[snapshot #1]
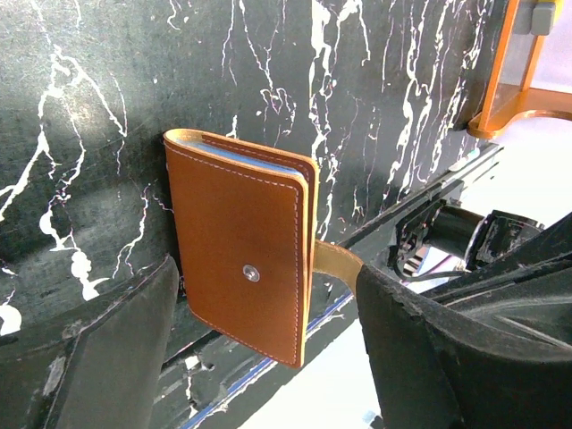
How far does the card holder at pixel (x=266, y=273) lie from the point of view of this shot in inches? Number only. 6.7
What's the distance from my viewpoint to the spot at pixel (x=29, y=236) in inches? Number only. 5.7
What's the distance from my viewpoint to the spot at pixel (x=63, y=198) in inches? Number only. 5.9
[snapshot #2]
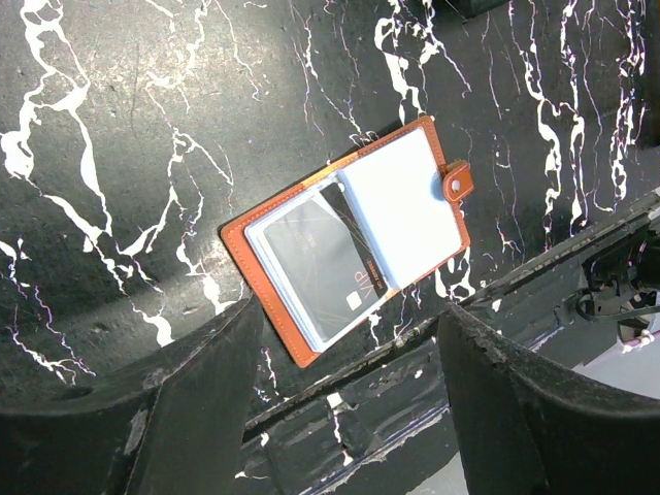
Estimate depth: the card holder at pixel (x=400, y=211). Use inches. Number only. 11.7
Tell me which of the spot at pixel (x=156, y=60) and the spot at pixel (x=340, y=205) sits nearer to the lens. spot at pixel (x=156, y=60)
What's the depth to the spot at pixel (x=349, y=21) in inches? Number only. 10.8
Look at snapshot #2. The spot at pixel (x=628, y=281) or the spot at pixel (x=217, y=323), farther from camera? spot at pixel (x=628, y=281)
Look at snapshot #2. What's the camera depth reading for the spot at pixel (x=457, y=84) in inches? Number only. 12.7
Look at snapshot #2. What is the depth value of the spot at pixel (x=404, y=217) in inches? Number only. 11.7
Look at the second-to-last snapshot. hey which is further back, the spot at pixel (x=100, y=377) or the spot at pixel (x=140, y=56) spot at pixel (x=140, y=56)
